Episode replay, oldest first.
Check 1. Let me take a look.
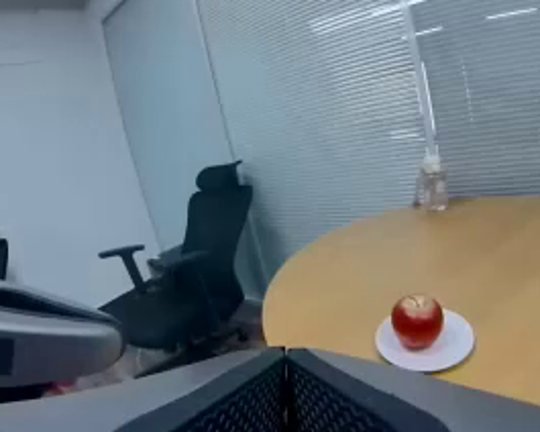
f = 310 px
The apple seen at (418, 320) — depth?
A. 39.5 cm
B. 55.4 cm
A
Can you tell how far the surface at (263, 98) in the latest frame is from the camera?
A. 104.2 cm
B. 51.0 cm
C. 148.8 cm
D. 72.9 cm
C
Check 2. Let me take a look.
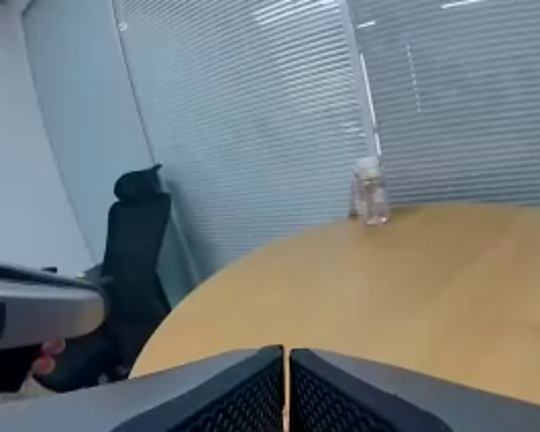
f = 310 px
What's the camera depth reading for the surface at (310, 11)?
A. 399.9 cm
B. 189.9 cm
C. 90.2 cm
C
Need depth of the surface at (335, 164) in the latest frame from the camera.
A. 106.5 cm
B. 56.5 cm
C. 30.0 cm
A
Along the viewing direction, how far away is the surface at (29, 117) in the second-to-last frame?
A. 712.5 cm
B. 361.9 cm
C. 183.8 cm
C
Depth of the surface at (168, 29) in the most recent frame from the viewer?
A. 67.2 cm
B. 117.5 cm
B
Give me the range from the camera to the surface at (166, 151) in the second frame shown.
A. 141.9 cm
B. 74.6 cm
A
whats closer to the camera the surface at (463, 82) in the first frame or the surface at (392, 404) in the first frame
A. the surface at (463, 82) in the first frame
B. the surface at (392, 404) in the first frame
B
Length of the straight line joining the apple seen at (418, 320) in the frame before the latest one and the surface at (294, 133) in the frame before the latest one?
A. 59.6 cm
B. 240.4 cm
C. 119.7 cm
C
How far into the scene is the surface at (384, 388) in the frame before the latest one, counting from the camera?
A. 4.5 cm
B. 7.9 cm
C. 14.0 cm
B
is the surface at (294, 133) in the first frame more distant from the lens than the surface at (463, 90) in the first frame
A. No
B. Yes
B
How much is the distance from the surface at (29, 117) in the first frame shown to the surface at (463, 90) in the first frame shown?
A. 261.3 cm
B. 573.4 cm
A
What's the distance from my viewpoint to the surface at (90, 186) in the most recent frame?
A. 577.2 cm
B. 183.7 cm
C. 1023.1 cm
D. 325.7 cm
B
